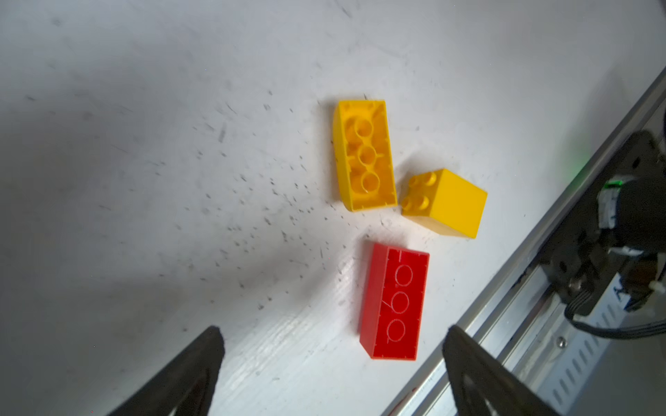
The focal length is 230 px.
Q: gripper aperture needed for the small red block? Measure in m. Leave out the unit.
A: 0.037
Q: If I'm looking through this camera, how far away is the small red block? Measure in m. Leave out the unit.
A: 0.149
